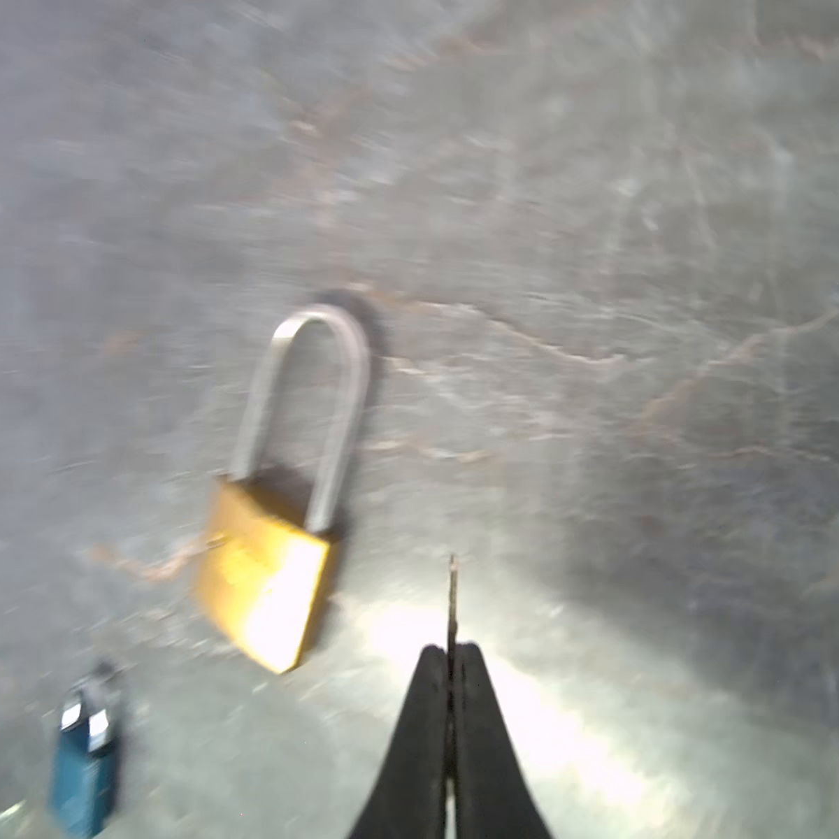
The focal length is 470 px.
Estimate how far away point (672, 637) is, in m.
0.12
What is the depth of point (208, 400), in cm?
20.7
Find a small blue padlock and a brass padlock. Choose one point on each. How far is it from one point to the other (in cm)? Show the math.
Small blue padlock: pixel (87, 732), depth ≈ 22.6 cm
Brass padlock: pixel (255, 589), depth ≈ 16.4 cm
Difference in the image plane ≈ 13.7 cm
Depth difference = 22.6 - 16.4 = 6.2 cm
Distance = √(difference in the image plane² + depth difference²) = √(13.7² + 6.2²) = 15.0 cm
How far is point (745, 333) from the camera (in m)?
0.11
